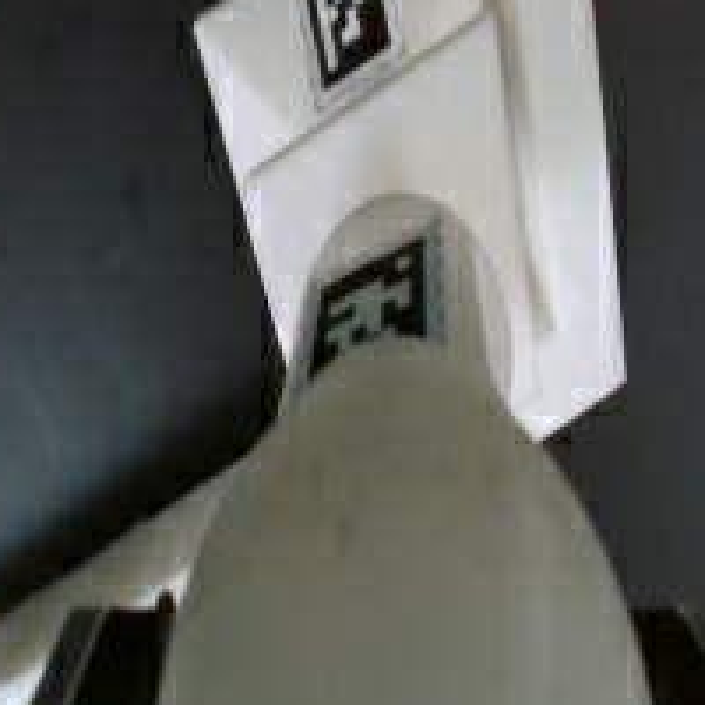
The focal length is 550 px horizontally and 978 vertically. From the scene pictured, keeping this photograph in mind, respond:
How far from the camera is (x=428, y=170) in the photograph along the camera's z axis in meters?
0.13

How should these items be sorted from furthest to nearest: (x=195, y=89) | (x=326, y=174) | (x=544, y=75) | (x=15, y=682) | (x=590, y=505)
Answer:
(x=590, y=505), (x=15, y=682), (x=195, y=89), (x=544, y=75), (x=326, y=174)

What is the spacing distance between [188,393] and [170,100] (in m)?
0.06

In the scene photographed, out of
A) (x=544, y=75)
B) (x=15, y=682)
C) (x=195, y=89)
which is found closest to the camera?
(x=544, y=75)

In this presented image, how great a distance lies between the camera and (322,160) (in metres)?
0.12

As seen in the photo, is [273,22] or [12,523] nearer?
[273,22]

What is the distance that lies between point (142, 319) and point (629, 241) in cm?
17.5

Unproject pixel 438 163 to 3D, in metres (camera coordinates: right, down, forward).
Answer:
(0.020, -0.024, 0.127)

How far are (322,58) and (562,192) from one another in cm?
7.4

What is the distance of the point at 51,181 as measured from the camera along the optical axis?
0.18m

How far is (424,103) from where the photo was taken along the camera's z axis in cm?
12.4

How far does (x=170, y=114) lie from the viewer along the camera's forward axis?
180 millimetres

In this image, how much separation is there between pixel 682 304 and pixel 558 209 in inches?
3.06

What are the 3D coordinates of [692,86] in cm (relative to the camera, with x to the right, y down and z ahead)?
(11.7, -5.1, 19.2)

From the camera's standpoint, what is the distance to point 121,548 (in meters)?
0.21

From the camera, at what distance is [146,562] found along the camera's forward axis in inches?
7.94

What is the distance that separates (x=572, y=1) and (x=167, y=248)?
0.13 m

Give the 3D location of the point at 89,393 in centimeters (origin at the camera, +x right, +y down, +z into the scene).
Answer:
(-9.4, 0.8, 20.0)

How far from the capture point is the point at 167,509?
0.21 meters

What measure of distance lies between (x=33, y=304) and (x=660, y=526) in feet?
0.81

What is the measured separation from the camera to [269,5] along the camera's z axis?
163 mm

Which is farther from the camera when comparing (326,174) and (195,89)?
(195,89)
